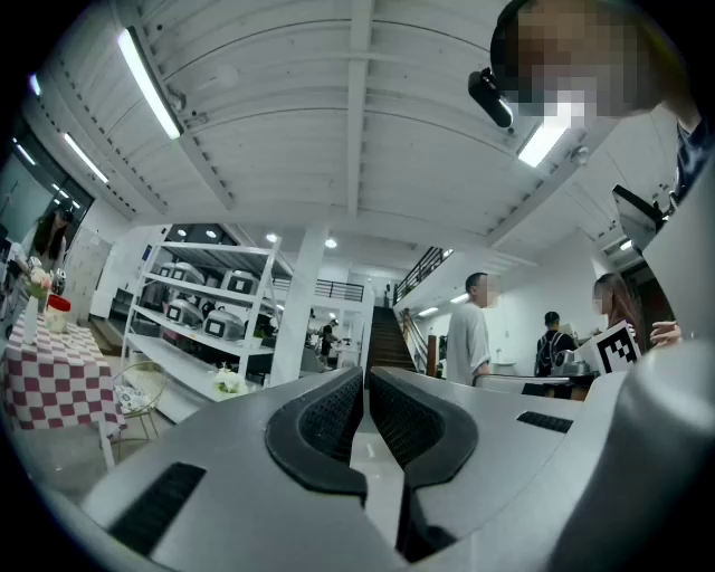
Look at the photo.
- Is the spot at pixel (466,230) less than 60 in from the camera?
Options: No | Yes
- No
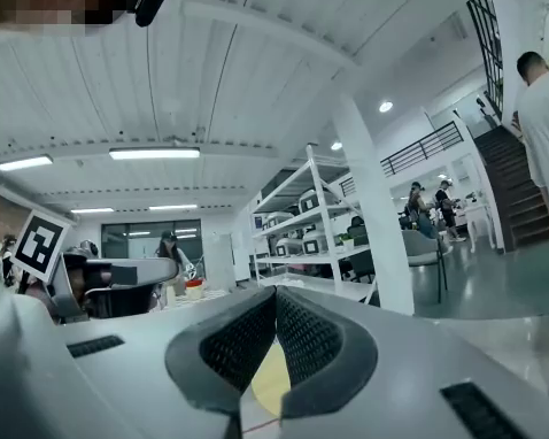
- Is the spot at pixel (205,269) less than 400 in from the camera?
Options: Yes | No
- Yes
